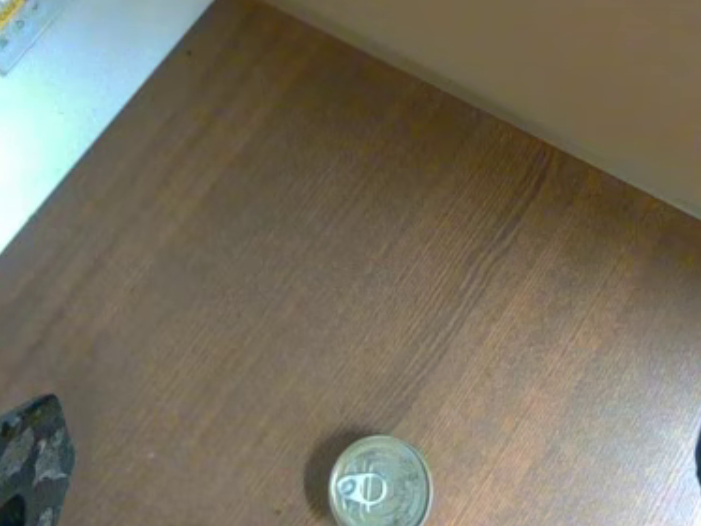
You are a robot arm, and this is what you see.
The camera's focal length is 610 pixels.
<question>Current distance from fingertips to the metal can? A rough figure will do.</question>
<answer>Around 39 cm</answer>
